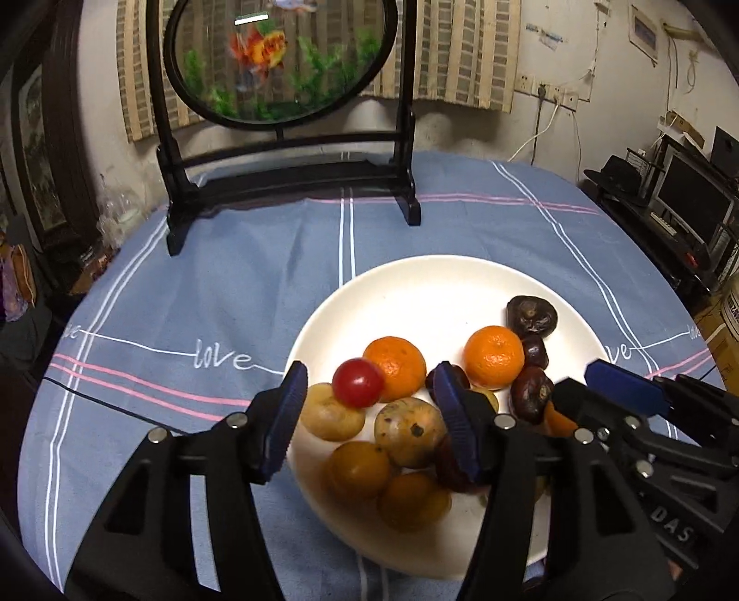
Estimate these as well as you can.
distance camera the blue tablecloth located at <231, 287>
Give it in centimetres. 26.8cm
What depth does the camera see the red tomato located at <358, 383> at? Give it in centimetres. 14.8cm
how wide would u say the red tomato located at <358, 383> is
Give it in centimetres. 2.9cm
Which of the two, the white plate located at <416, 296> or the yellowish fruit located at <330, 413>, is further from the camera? the white plate
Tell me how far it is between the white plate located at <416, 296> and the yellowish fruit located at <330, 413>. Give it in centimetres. 13.3cm
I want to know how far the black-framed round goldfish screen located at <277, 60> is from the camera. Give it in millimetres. 252mm
